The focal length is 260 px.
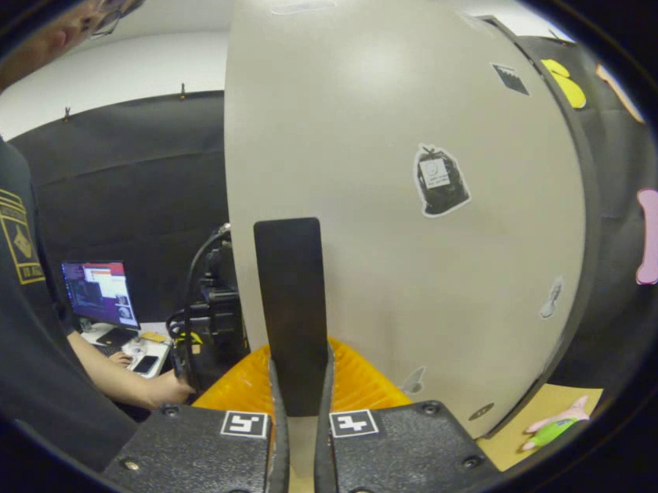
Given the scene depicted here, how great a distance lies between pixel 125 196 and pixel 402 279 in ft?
3.820

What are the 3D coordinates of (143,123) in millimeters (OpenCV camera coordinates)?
(-820, -651, 777)

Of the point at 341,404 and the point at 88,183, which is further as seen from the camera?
the point at 88,183

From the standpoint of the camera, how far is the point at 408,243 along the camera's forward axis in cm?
14.3

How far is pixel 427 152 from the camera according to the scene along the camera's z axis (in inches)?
5.34

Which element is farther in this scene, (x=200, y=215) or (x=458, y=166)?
(x=200, y=215)

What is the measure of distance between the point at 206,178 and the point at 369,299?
1.070 m

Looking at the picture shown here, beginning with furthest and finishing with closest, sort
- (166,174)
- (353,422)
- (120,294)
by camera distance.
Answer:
(166,174), (120,294), (353,422)

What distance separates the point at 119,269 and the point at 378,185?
0.915m

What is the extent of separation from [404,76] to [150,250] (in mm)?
1146

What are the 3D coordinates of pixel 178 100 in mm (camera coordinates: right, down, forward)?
(-683, -799, 840)

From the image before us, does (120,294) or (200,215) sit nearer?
(120,294)

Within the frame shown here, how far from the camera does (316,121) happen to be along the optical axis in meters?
0.143

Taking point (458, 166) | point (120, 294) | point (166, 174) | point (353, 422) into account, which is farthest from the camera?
point (166, 174)

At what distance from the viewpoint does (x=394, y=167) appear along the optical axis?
14.1 centimetres

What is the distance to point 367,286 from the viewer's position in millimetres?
148

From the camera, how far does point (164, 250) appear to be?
3.054ft

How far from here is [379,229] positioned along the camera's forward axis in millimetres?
145

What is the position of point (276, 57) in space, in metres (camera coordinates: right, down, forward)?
(-0.035, -0.172, 0.142)

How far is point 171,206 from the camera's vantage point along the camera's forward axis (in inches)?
36.18

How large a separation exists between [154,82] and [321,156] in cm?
143.3

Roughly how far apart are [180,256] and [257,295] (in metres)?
1.017

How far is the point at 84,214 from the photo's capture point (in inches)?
27.87
